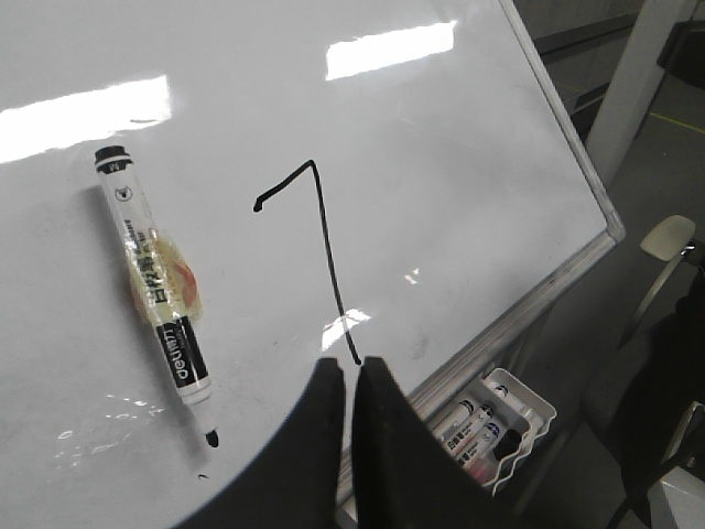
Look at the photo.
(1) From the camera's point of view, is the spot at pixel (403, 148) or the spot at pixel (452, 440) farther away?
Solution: The spot at pixel (452, 440)
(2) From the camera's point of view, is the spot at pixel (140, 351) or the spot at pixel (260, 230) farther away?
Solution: The spot at pixel (260, 230)
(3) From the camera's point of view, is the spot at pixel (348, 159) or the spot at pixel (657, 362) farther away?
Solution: The spot at pixel (657, 362)
